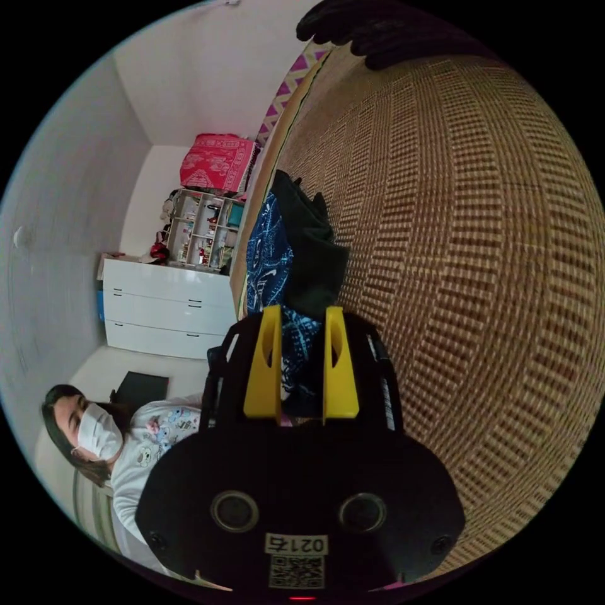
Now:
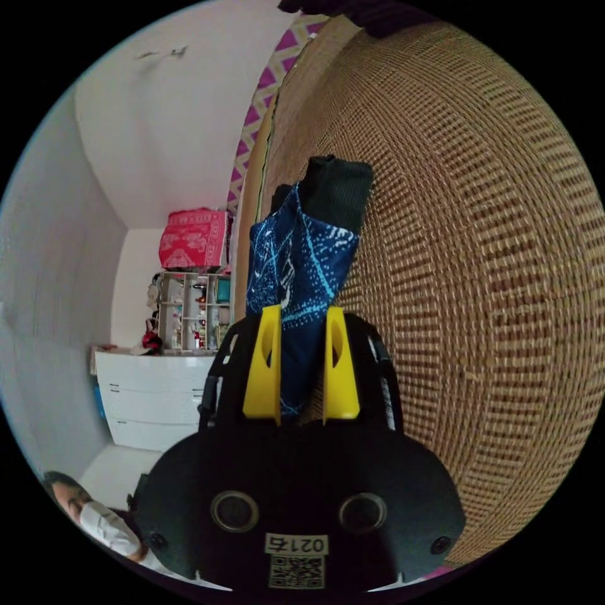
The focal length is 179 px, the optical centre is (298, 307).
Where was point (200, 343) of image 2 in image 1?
[204, 260]
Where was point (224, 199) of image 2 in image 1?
[255, 130]
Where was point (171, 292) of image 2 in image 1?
[186, 208]
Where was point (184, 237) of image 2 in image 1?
[208, 159]
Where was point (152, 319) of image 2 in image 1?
[163, 232]
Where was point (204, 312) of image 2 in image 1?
[213, 232]
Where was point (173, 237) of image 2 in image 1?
[197, 157]
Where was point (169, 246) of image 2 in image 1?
[192, 165]
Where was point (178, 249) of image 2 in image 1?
[199, 169]
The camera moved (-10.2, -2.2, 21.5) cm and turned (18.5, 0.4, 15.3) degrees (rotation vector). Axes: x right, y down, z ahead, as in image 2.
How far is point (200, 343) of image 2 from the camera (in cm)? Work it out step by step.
Match in image 1: (204, 260)
Lens distortion: too large to triangulate
Depth ~ 284.2 cm
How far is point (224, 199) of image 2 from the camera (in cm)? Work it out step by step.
Match in image 1: (255, 130)
Lens distortion: too large to triangulate
Depth ~ 238.8 cm
